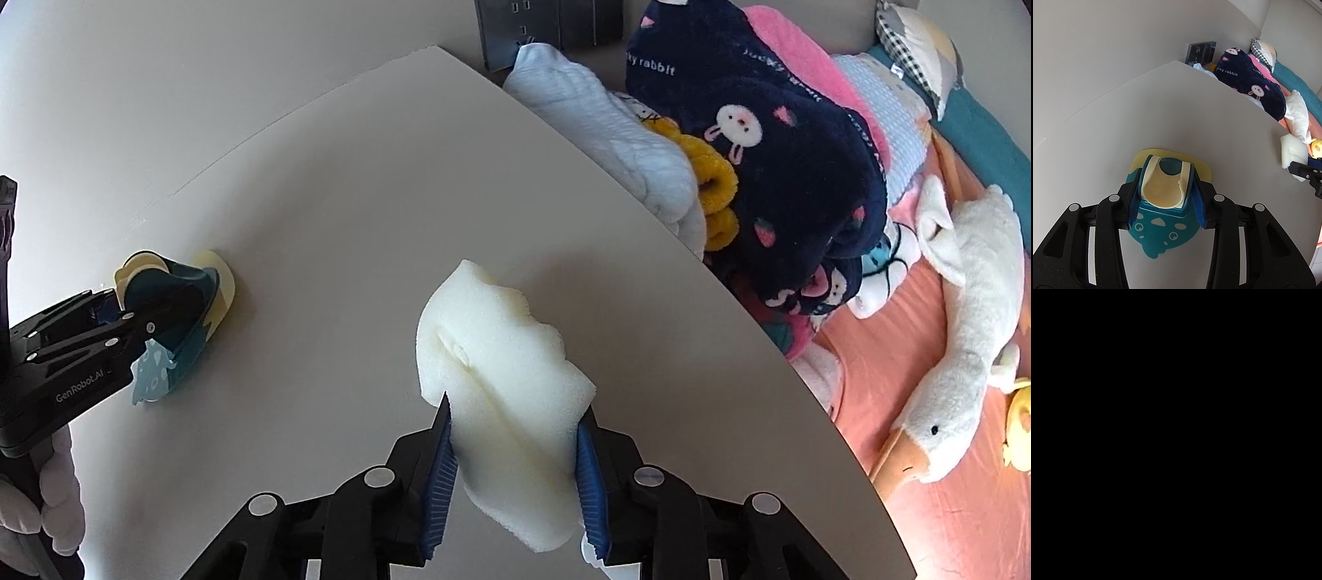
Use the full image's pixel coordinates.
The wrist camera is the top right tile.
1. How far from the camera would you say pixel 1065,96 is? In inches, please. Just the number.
5.0
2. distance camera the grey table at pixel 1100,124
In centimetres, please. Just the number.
15.3
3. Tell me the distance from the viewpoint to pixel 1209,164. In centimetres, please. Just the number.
15.2
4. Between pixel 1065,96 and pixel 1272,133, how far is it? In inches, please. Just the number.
13.0
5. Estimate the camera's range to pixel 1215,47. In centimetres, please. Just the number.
40.6
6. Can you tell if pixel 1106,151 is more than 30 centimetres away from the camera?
no
